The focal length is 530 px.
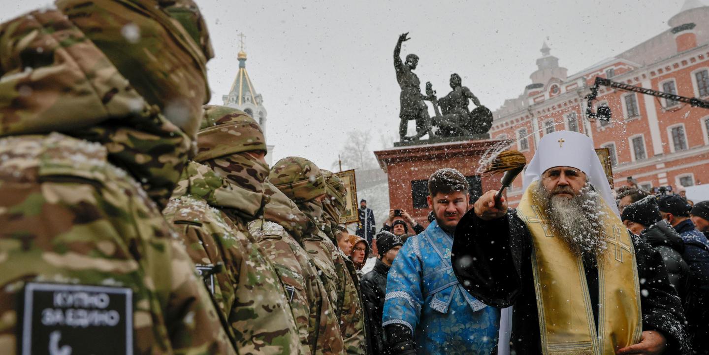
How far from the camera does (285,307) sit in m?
1.90

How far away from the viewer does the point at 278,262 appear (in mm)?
2766

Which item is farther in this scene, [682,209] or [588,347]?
[682,209]

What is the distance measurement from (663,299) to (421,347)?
1.60 metres

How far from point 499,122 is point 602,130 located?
8.50m

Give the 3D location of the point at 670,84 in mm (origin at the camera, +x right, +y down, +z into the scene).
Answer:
(20841, -6124, 34750)

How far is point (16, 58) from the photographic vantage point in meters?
0.88

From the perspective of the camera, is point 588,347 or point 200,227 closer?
point 200,227

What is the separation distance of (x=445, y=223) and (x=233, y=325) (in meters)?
2.58

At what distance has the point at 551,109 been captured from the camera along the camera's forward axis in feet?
99.3

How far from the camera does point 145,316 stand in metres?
0.84

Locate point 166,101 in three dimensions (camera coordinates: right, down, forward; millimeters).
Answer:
(-387, -156, 1081)

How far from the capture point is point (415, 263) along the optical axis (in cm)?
391

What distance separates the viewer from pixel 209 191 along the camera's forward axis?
2.02 metres

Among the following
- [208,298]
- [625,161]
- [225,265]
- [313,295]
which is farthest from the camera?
[625,161]

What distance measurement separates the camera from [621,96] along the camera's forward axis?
36.0m

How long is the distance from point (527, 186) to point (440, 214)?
0.68 meters

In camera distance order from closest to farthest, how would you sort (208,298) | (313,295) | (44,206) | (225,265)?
(44,206) < (208,298) < (225,265) < (313,295)

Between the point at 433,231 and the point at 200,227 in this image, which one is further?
the point at 433,231

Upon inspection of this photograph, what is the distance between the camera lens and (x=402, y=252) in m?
4.01

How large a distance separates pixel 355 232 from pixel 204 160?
37.4 feet

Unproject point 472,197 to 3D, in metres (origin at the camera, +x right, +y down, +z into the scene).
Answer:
(2.55, 0.44, 11.35)

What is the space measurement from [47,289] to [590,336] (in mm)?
3153
